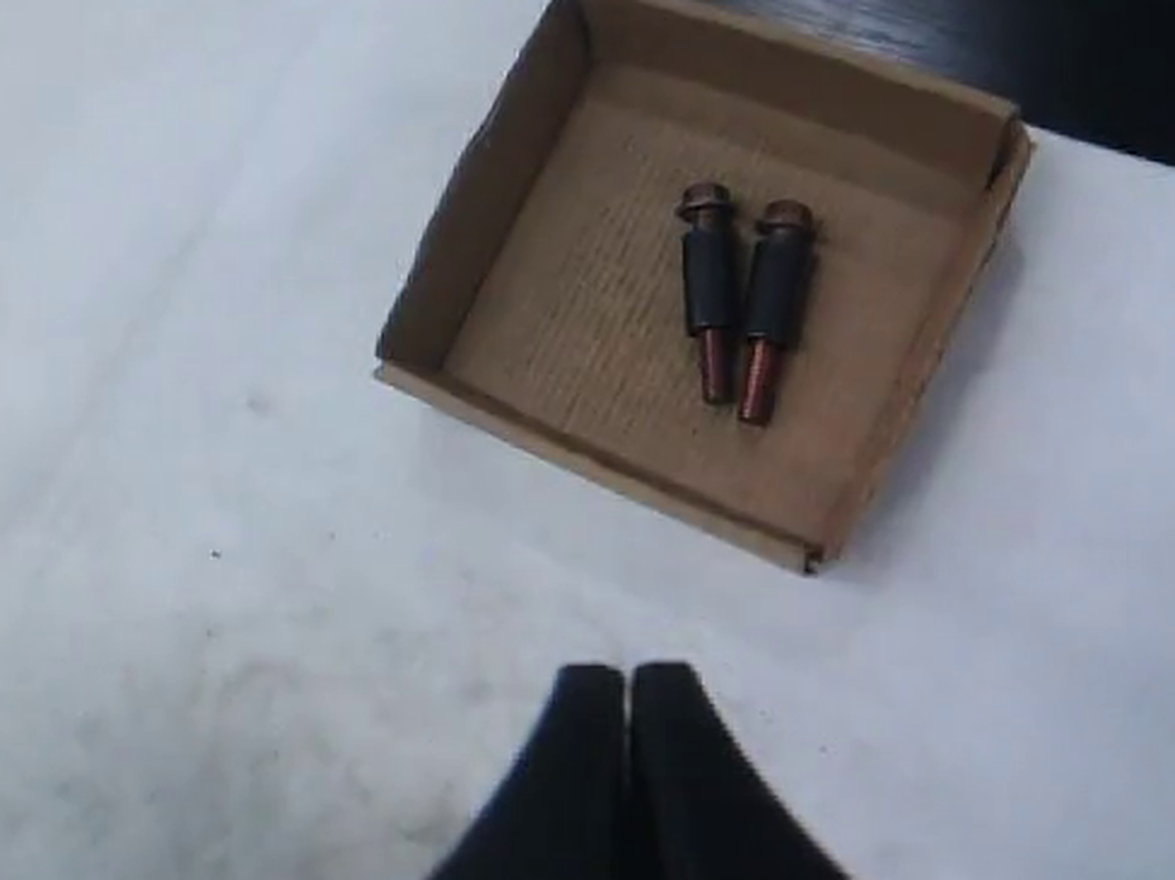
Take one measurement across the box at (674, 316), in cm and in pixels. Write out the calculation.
True size ≈ 15.3 cm
Edge pixels: (598, 483), (802, 36)
Size in the image = √((802 − 598)² + (483 − 36)²) = 491 px
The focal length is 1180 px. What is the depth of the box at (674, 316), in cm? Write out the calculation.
Depth = focal length × true size / size in the image = 1180 × 15.3 / 491 = 36.8 cm
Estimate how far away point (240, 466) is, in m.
0.421
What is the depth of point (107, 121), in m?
0.463
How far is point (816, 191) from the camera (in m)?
0.400
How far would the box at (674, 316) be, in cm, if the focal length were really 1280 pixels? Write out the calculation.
Depth = focal length × true size / size in the image = 1280 × 15.3 / 491 = 39.9 cm
